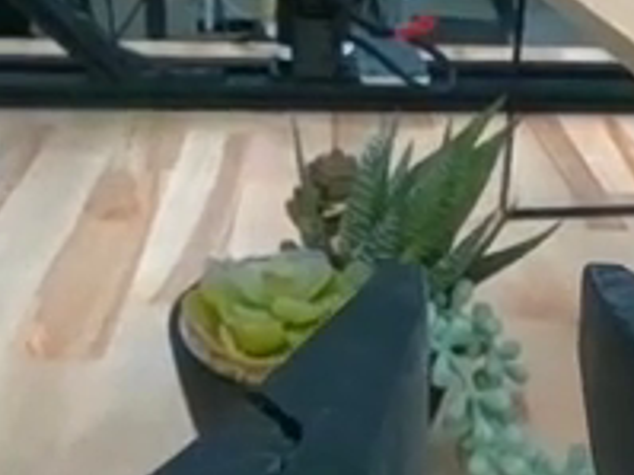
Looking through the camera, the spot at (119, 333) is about 47.8 centimetres away.
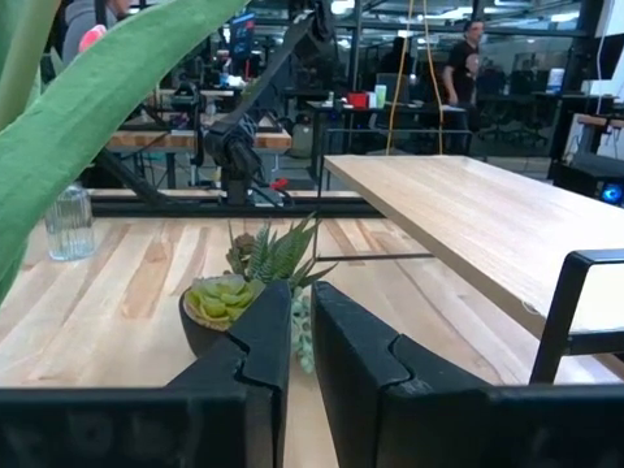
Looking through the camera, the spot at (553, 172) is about 352.0 centimetres away.
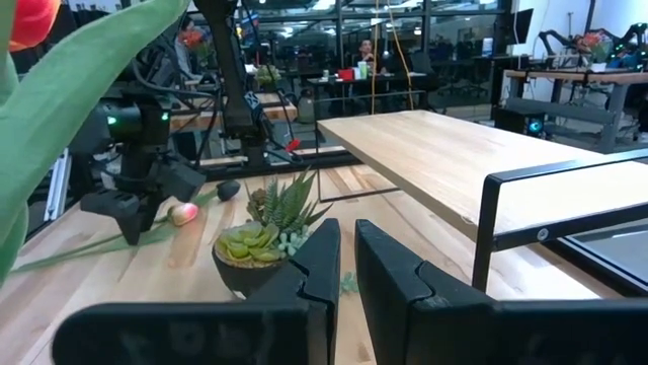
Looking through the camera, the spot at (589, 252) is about 37.6 centimetres away.
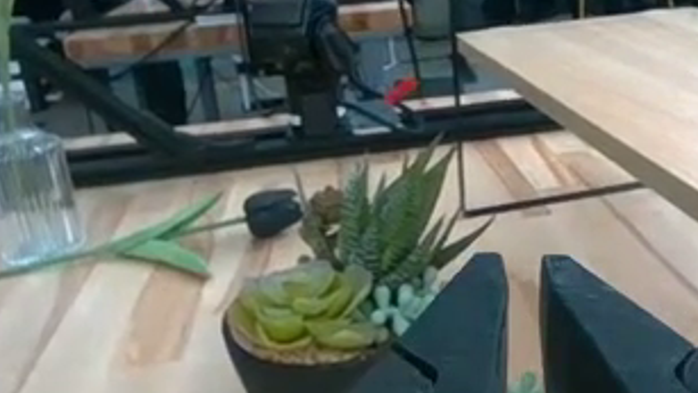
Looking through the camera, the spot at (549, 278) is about 9.4 centimetres away.
